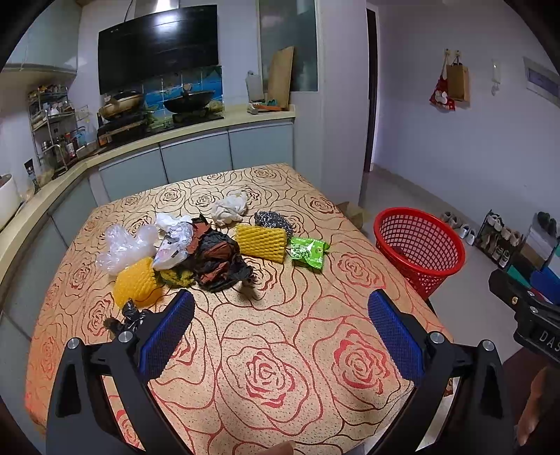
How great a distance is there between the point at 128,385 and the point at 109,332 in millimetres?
264

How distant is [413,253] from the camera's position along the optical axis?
1.520 ft

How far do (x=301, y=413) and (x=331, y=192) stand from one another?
114.3cm

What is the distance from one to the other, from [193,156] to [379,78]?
85.36 inches

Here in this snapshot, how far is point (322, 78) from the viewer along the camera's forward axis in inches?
30.93

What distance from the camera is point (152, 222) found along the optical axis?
41.4 centimetres

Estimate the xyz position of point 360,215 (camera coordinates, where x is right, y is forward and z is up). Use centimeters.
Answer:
(46.5, 118.3, 10.2)

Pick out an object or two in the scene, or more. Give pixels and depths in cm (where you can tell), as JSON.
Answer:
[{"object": "table", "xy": [266, 371], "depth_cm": 18.6}, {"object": "green packet", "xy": [308, 247], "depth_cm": 30.6}, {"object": "yellow foam net", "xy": [260, 242]}, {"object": "black-and-brown crumpled bag", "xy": [219, 260], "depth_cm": 26.6}]

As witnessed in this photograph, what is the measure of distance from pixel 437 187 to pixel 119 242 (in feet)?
7.607

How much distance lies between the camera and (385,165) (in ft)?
7.322

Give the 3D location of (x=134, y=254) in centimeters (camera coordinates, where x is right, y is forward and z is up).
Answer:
(-22.1, 27.3, -3.3)

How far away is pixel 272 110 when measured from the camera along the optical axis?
3.640 feet

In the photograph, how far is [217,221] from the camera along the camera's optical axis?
1.234 feet

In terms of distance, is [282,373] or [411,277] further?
[411,277]

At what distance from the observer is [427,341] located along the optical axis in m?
0.061

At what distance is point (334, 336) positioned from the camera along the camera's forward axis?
0.215 metres

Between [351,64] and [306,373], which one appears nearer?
[306,373]

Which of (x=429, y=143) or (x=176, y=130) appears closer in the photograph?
(x=176, y=130)
